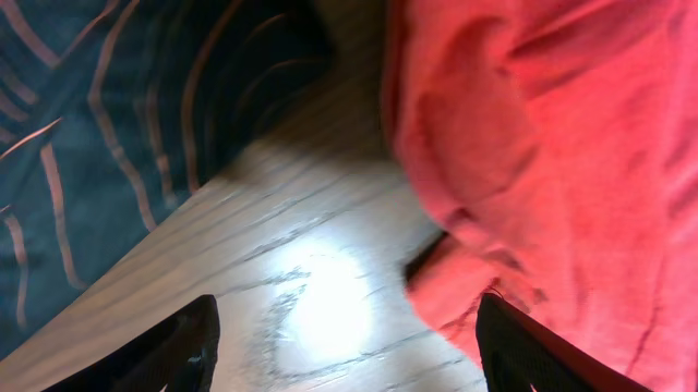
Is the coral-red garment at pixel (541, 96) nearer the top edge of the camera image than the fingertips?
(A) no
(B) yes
(B)
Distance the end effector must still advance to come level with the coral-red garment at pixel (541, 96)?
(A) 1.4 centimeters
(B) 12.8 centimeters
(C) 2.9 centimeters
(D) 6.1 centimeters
(D)
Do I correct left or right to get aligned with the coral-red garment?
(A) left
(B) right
(B)
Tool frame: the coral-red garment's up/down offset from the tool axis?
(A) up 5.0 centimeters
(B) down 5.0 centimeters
(A)
